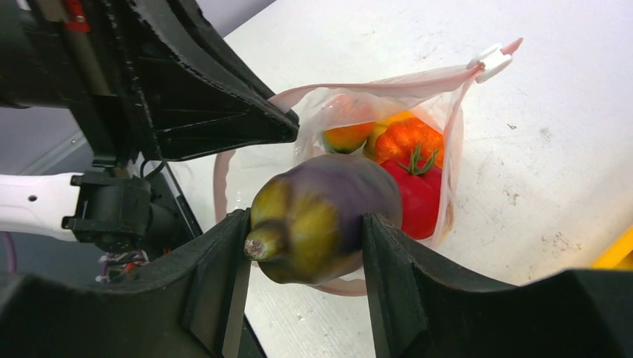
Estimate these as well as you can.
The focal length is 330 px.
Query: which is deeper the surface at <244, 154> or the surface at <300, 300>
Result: the surface at <244, 154>
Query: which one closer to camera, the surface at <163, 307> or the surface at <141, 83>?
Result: the surface at <163, 307>
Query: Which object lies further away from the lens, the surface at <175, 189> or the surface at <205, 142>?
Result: the surface at <175, 189>
